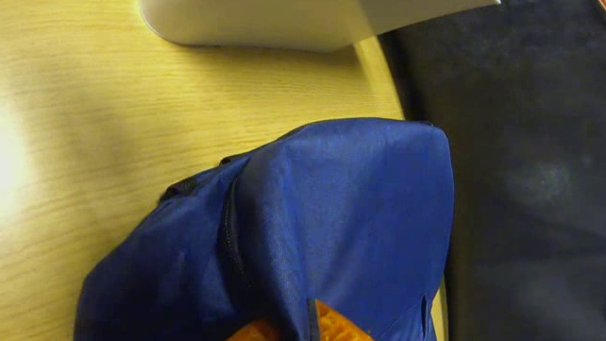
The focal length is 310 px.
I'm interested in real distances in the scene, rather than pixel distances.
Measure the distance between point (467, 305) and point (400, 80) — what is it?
461 millimetres

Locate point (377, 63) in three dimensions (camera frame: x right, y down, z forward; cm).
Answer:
(10.7, -17.8, 40.8)

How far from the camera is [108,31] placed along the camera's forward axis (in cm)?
13.4

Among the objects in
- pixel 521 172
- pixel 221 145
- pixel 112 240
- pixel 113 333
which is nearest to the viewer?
pixel 113 333

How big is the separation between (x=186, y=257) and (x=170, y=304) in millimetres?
26

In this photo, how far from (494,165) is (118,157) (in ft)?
1.362

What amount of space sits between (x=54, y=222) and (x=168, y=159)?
75 mm

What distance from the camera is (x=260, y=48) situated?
0.768 ft

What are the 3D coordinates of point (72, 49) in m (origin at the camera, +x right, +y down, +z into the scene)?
(-0.127, -0.077, 0.117)

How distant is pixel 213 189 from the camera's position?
5.21 inches

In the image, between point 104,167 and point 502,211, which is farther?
point 502,211

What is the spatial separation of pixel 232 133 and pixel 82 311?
15.0cm

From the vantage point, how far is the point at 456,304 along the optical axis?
0.460m

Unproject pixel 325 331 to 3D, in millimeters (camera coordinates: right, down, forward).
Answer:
(9, 73, 105)

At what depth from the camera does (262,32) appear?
7.83 inches

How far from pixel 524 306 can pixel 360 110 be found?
1.467 ft

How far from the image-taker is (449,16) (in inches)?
12.76

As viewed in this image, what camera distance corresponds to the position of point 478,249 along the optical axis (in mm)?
398

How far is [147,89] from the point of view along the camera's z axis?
15.3cm

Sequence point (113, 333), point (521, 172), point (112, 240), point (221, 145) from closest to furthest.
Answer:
point (113, 333)
point (112, 240)
point (221, 145)
point (521, 172)

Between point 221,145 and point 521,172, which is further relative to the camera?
point 521,172

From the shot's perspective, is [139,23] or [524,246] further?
[524,246]

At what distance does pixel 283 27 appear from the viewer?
0.656 feet
